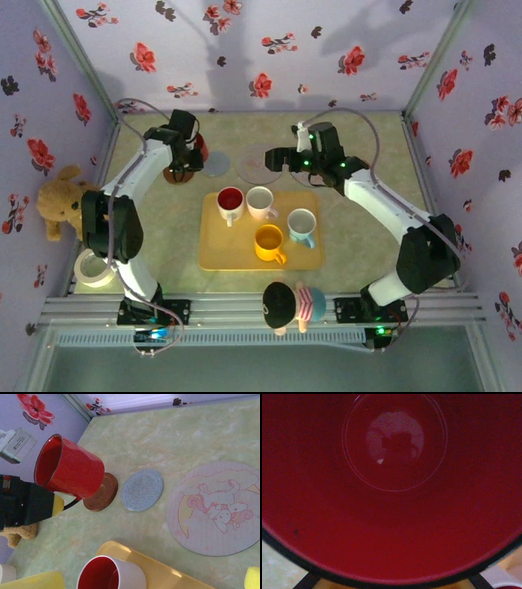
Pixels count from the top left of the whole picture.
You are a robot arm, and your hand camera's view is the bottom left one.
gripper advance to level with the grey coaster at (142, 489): 316 millimeters
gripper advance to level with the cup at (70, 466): 200 millimeters
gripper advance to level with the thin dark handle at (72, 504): 220 millimeters
